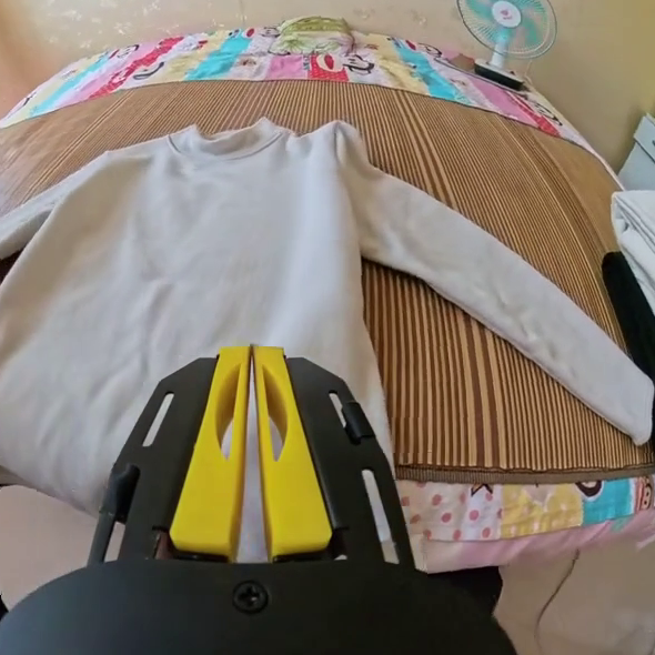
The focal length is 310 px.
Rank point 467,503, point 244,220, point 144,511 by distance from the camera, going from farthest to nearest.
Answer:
point 244,220, point 467,503, point 144,511

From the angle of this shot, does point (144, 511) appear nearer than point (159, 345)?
Yes

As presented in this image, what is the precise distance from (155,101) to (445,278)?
71.9cm

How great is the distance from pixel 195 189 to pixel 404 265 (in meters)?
0.26

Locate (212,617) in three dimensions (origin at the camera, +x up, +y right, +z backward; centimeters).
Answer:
(-4.7, -1.6, -3.4)

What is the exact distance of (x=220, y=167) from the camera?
14.62 inches

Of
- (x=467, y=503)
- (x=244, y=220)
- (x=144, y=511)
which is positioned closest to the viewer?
(x=144, y=511)

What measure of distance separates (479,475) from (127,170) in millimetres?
539

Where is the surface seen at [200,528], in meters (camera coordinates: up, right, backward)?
(-0.042, -0.025, -0.053)

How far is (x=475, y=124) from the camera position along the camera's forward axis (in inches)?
23.56

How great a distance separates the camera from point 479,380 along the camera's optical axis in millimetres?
290

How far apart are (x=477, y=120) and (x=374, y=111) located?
26.6 centimetres

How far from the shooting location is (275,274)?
0.29m

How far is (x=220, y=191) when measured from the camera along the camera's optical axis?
0.34 metres

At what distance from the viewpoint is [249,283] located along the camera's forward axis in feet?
0.94

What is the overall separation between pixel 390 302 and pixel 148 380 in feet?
0.79

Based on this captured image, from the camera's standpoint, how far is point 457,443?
0.26 m

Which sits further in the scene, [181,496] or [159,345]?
[159,345]

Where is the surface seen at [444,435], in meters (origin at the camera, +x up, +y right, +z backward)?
(-0.090, 0.105, -0.258)

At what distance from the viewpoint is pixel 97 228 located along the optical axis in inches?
11.73

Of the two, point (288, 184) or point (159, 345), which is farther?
point (288, 184)

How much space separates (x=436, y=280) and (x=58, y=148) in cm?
76.7

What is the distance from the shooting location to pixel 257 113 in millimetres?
515
